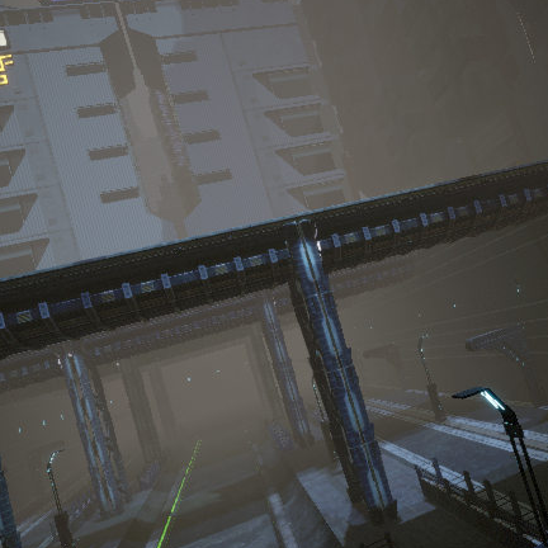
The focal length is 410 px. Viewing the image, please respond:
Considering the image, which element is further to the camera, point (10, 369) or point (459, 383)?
point (459, 383)

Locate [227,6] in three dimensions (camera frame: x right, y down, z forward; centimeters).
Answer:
(-631, -3879, 6565)

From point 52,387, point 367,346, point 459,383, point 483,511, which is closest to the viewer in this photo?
point 483,511

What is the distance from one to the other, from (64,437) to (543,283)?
58.1 m

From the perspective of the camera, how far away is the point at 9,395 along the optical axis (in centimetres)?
4083

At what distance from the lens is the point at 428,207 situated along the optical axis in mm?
17020

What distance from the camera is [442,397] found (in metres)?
30.9

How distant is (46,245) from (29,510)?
103ft

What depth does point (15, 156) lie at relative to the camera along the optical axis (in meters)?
57.5

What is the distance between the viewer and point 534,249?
2030 cm

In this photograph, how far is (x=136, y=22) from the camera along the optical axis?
63.2m

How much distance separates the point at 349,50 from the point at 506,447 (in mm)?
64415

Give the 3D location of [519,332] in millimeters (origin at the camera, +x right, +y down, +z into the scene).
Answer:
(14212, 3429, 21925)

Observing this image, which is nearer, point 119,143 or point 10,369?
point 10,369

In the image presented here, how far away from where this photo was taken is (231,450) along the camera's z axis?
41116mm

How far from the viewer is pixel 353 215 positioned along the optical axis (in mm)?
16372

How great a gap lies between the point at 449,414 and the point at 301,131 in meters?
49.0

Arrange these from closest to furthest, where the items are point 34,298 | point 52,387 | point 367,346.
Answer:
1. point 34,298
2. point 52,387
3. point 367,346

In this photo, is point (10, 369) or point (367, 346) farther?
point (367, 346)

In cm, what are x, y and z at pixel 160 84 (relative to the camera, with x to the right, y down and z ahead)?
(-1811, -3054, 7286)

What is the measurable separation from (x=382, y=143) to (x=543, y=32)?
31023 millimetres

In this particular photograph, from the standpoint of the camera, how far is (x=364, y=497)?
14784mm

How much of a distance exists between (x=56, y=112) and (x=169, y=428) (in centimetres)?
4494
